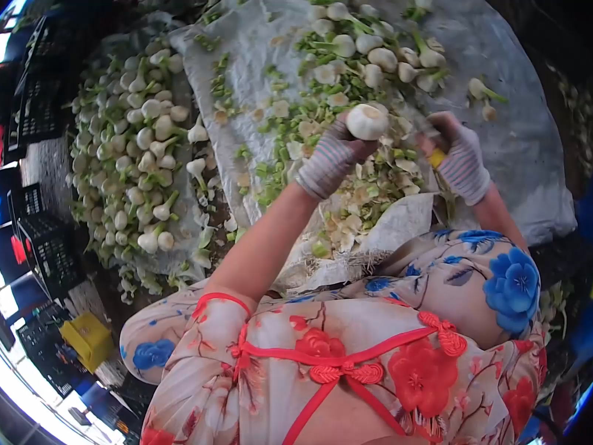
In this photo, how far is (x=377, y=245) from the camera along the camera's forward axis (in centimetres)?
39.3

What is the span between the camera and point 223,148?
51.1 centimetres

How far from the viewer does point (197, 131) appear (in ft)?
1.600

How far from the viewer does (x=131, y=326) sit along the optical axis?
0.245m

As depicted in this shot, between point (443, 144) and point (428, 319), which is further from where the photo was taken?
point (443, 144)

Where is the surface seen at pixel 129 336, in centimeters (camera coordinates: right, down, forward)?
(-24.1, 16.6, 23.2)

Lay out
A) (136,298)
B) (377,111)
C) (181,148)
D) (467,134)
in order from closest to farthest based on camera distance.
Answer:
(467,134)
(377,111)
(181,148)
(136,298)

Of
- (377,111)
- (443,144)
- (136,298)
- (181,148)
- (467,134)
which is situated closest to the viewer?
(467,134)

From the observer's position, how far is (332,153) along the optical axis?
0.262m

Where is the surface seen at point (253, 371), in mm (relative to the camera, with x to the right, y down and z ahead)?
(-35, 128, 163)

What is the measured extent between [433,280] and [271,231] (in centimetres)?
19.5

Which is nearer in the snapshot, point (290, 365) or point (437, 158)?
point (290, 365)

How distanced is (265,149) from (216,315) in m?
0.391

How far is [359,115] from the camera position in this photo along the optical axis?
247mm

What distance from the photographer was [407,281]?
0.841 ft

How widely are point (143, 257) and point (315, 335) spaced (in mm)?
718

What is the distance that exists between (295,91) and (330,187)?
314 millimetres

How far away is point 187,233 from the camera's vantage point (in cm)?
61.9

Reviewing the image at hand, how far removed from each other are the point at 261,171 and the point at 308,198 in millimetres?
264

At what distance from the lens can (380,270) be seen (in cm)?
42.2

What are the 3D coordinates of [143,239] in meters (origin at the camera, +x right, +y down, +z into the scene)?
(-0.445, 0.048, 0.554)

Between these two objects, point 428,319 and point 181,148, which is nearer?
point 428,319

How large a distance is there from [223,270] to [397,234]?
13.23 inches
